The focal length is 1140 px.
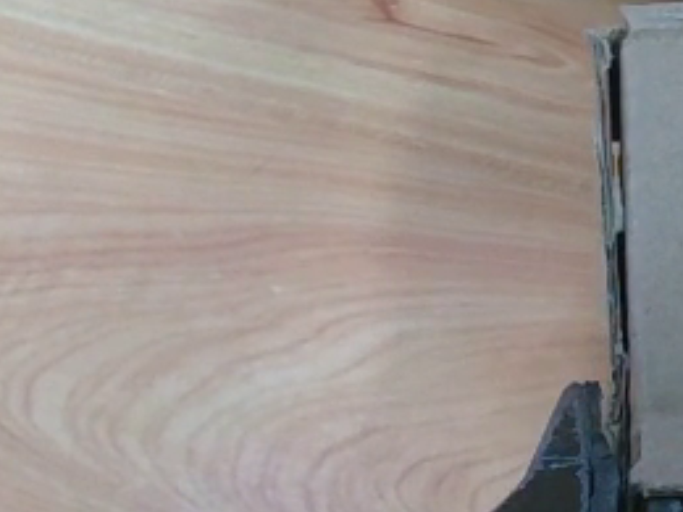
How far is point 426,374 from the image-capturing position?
0.215 meters

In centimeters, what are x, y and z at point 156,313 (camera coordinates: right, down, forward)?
(-3.2, 1.1, 22.4)

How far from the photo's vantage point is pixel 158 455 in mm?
217

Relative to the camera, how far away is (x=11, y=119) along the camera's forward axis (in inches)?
9.28

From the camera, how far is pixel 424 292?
0.219m

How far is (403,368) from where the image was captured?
0.216 meters

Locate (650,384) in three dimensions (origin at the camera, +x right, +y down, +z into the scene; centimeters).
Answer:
(3.0, 1.3, 10.9)

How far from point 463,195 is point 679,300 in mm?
112

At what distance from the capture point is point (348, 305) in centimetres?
22.0

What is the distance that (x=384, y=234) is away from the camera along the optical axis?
0.222 meters

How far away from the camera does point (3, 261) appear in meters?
0.229

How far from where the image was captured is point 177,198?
0.229 meters

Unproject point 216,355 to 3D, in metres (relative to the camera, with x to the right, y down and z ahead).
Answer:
(-0.021, 0.018, 0.220)

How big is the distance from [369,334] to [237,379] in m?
0.025
